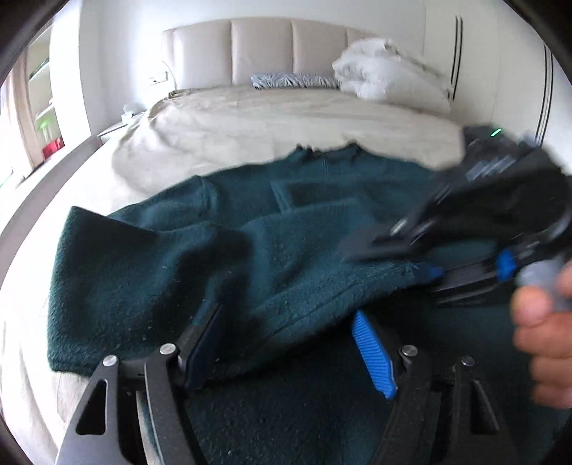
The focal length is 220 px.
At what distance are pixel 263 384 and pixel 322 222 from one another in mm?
128

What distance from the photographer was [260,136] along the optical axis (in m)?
0.353

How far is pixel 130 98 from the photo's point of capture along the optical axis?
116.7 centimetres

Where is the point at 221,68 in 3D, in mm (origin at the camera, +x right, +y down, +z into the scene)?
(-460, -1264, 1106)

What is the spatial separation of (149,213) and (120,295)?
0.093 m

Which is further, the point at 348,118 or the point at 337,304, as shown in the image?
the point at 348,118

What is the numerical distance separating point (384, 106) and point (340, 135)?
0.679 m

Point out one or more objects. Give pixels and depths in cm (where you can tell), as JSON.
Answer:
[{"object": "bed", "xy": [250, 118], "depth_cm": 45.4}, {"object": "dark teal sweater", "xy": [142, 271], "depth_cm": 13.5}, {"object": "padded headboard", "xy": [260, 47]}, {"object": "zebra-print pillow", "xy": [293, 81], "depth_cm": 107.8}, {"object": "white bundled duvet", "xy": [386, 74], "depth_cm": 73.4}, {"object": "rumpled beige cover", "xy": [222, 132], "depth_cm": 38.0}]

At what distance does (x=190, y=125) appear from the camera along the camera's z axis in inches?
17.19

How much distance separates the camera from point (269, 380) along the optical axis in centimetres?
10.8

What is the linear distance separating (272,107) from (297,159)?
0.459 metres

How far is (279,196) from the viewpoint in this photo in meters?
0.205

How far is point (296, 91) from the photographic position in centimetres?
95.6

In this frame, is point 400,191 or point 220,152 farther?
point 220,152

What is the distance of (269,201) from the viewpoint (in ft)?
0.663

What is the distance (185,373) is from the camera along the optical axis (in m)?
0.062

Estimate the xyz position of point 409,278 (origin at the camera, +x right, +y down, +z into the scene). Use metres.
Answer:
(0.072, 0.018, 0.113)

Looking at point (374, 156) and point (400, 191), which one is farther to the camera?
point (374, 156)
